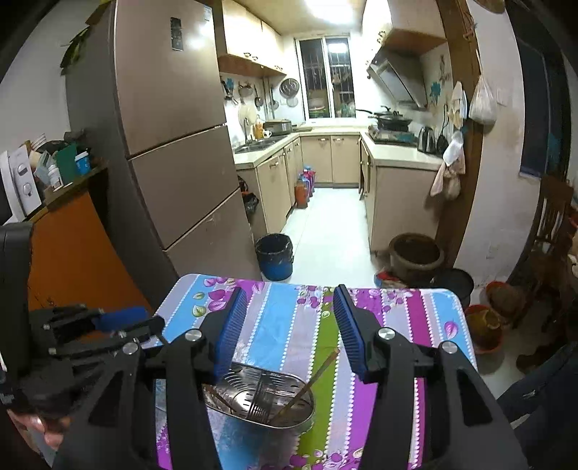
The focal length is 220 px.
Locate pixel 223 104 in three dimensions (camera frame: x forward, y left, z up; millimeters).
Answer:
(899, 328, 652)

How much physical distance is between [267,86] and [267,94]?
0.130 meters

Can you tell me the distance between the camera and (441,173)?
104.3cm

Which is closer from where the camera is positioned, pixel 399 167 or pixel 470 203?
pixel 470 203

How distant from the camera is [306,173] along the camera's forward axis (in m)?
2.665

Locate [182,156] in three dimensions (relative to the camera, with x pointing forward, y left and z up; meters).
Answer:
(0.727, 0.409, 0.313)

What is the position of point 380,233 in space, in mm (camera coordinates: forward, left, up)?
(1552, -663, 37)

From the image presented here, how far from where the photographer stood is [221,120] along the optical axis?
908 millimetres

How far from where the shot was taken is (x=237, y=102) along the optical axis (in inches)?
83.47

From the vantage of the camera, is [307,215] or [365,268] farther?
[307,215]

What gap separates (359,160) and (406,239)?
158.2 cm

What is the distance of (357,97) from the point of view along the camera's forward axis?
102.68 inches

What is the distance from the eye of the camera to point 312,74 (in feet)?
8.500

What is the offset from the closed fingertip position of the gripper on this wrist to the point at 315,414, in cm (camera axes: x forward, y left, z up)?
(15.6, -4.1, -26.0)

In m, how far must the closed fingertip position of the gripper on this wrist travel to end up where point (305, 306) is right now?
0.385

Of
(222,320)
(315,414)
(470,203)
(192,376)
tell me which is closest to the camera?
(192,376)

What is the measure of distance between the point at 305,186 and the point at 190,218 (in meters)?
1.861

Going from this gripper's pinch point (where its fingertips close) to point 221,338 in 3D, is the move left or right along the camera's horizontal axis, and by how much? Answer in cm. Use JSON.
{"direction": "left", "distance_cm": 3.0}

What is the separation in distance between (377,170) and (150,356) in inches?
56.50

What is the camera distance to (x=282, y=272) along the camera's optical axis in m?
1.571

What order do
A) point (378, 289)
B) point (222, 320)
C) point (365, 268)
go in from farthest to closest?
point (365, 268)
point (378, 289)
point (222, 320)

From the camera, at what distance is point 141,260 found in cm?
81.6

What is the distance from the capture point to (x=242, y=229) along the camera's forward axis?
122.4 cm

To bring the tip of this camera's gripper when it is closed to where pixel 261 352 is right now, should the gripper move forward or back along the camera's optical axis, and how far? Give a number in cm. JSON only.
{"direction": "forward", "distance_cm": 27.5}

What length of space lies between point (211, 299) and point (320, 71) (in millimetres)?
3342

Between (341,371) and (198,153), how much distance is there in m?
0.888

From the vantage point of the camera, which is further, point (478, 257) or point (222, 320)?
point (478, 257)
